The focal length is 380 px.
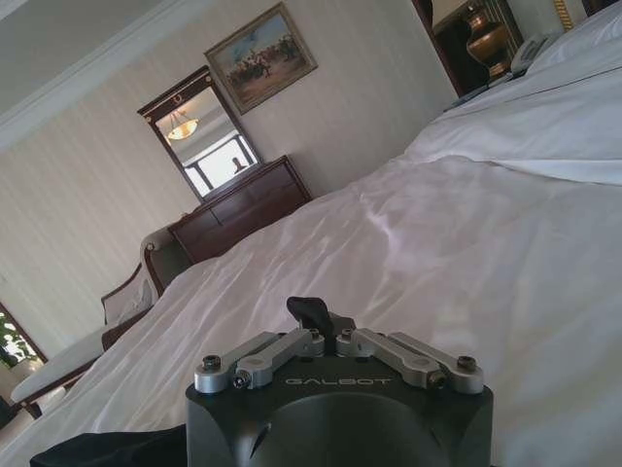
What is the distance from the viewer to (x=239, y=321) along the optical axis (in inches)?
26.30

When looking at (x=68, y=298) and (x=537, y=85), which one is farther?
(x=68, y=298)

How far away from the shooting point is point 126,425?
21.84 inches

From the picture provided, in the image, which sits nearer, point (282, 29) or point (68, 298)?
point (282, 29)

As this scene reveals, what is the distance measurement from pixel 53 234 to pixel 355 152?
9.685ft

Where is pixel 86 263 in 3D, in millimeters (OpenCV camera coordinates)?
(-2133, 257, 3663)

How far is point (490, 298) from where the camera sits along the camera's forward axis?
0.342 metres

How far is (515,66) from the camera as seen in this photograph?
1814 mm

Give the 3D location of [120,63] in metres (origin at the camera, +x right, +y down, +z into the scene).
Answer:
(-1.620, -1.498, 3.267)

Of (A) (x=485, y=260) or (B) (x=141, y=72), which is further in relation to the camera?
(B) (x=141, y=72)

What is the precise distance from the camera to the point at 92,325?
3.799 metres

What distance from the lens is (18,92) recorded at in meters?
3.129

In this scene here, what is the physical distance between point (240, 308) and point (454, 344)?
18.97 inches

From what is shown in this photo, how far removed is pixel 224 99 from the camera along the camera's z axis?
331.9cm

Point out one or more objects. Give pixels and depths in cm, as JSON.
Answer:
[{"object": "shirt", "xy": [98, 450], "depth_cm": 40.0}]

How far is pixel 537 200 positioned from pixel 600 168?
0.069m

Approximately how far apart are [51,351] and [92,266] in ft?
3.478

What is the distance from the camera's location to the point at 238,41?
3.226 m
